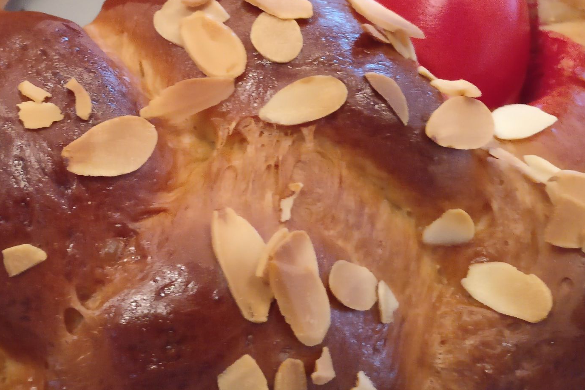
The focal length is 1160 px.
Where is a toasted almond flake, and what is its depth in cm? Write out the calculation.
Position in the image: (243, 263)
Endpoints: (220, 210), (267, 319)
Apparent span = √((267 - 220)² + (319 - 210)²) = 119 px
Actual span ≈ 2.3 cm
Distance = focal length · actual span / apparent span = 1160 · 2.3 / 119 = 22.4 cm
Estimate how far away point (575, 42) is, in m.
0.261
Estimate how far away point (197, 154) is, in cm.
24.2
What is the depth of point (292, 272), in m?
0.222
